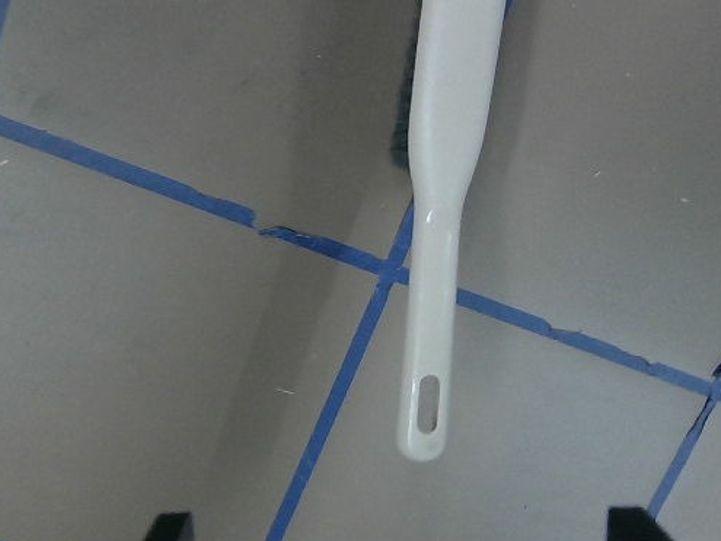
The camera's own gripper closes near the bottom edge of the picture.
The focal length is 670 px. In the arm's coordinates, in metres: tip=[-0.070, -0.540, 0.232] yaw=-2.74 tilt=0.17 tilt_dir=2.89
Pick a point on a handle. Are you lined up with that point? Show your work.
Handle: at (433, 276)
Spot straight below the gripper: (312, 301)
Offset right in the picture ≈ 0.054 m
Offset up in the picture ≈ 0.025 m
Picture right, in the arm's axes = (cos(yaw), sin(yaw)) = (cos(-2.74), sin(-2.74)) = (-0.920, -0.391)
Picture up, in the arm's axes = (-sin(yaw), cos(yaw)) = (0.391, -0.920)
Move = offset right × picture right + offset up × picture up = 0.054 × (-0.920, -0.391) + 0.025 × (0.391, -0.920) = (-0.040, -0.044) m
New position = tip + move = (-0.070, -0.540) + (-0.040, -0.044) = (-0.110, -0.584) m
Length of the move = √((-0.040)² + (-0.044)²) = 0.059 m
Lined up (within 0.02 m)? 0.059 ≥ 0.02, so no
